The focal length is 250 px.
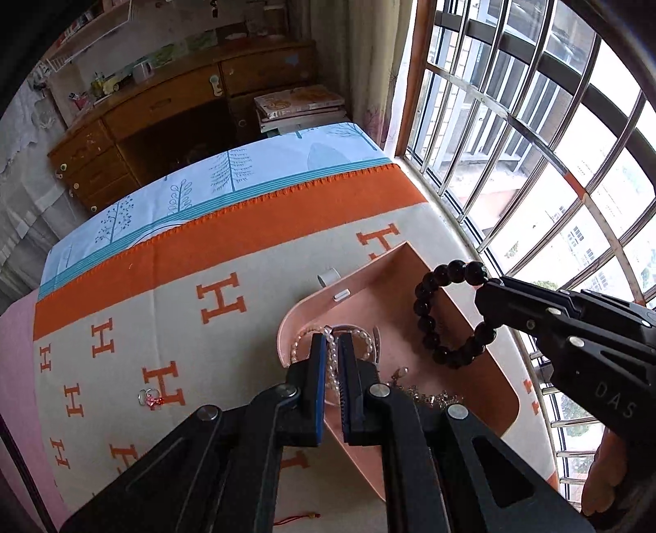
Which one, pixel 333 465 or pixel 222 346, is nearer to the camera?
pixel 333 465

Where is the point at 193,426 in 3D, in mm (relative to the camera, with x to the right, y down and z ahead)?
(-40, 45, 59)

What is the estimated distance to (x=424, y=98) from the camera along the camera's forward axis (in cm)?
63.2

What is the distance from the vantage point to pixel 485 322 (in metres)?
0.13

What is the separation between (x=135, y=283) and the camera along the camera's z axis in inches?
9.34

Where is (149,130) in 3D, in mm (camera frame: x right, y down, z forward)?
(-728, -610, 712)

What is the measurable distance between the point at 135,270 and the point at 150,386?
0.474ft

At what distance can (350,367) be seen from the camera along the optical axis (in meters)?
0.09

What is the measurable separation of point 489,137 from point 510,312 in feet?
4.90

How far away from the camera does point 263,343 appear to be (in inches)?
8.33

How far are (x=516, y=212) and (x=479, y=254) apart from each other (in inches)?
7.72

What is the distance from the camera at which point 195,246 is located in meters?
0.26

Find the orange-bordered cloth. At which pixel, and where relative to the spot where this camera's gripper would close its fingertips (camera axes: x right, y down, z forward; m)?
(246, 230), offset (-0.088, -0.088, 0.136)

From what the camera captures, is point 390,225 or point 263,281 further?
point 390,225

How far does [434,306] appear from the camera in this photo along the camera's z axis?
20.2 centimetres

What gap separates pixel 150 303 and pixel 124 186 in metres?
1.01

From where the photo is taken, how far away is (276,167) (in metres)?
0.32
